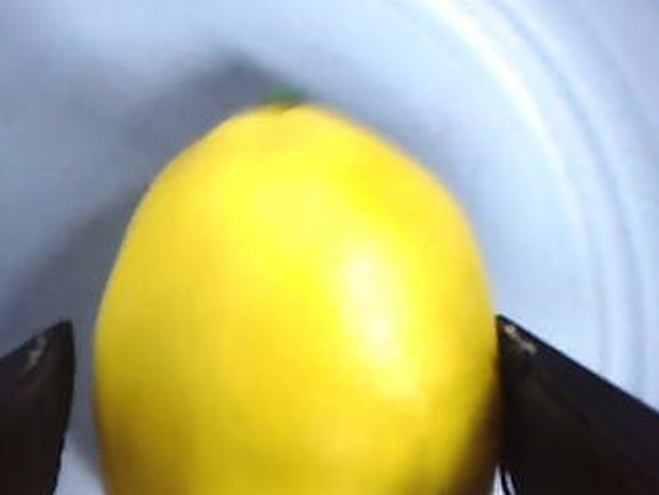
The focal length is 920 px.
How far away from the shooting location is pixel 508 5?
0.177 meters

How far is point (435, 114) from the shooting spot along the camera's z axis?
0.600 ft

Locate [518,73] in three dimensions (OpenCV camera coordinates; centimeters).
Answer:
(3.8, -3.5, 18.3)

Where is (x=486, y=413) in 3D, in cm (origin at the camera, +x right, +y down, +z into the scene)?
(2.0, 2.2, 12.4)

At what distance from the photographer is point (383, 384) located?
0.113 m

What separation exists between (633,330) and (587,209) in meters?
0.026

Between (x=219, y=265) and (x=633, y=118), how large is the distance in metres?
0.100

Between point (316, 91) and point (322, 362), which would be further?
point (316, 91)

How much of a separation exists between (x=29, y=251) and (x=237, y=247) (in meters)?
0.066

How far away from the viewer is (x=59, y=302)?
0.168 m

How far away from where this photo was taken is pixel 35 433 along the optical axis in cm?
11.3

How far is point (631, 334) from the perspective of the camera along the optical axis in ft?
0.623

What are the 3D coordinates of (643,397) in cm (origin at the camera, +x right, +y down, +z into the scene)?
(6.2, 2.9, 19.0)

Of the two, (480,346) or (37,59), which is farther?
(37,59)

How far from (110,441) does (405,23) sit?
0.098 metres

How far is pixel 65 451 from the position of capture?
0.553ft

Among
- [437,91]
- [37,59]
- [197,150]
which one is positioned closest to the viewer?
[197,150]

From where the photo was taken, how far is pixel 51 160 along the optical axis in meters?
0.166

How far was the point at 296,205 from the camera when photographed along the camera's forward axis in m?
0.117

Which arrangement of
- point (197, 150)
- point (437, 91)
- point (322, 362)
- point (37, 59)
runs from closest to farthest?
point (322, 362), point (197, 150), point (37, 59), point (437, 91)

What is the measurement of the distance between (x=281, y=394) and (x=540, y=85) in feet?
0.324

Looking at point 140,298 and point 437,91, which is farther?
point 437,91
